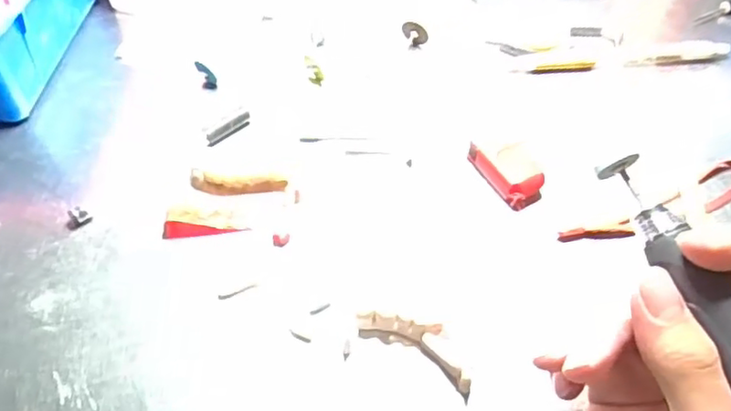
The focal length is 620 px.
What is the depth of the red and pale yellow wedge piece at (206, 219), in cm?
32.2
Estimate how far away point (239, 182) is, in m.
0.340
